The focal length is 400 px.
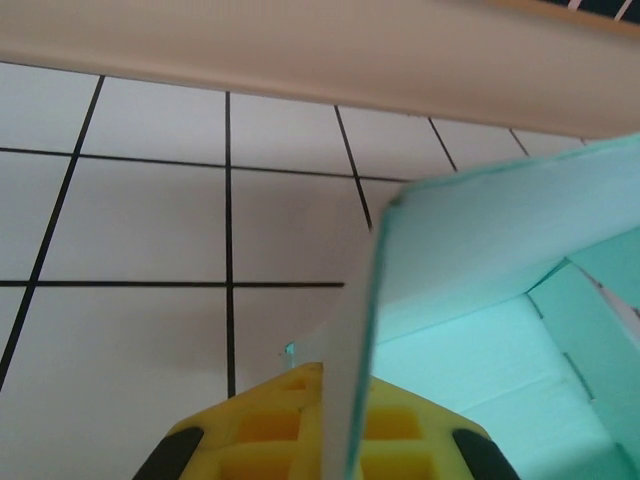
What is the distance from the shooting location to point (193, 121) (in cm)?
31.1

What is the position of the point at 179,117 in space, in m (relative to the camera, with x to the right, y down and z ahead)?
(-0.109, -0.098, 0.310)

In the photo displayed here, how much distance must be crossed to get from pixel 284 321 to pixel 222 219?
8.1 cm

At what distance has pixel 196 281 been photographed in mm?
225

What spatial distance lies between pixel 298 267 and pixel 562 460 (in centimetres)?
16.7

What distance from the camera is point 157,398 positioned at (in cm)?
18.2

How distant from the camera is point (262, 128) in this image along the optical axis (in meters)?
0.33

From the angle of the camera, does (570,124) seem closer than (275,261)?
No

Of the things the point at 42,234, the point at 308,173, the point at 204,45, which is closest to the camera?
the point at 42,234

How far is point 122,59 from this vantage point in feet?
1.11

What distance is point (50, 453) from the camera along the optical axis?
160mm

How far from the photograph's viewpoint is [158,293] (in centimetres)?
21.5

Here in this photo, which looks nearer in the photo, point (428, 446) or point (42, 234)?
point (428, 446)

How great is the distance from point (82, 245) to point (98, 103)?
0.14 meters

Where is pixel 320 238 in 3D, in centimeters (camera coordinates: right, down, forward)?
(0.2, -0.3, 26.7)

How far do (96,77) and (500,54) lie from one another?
1.226 feet

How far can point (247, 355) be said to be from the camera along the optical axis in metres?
0.20
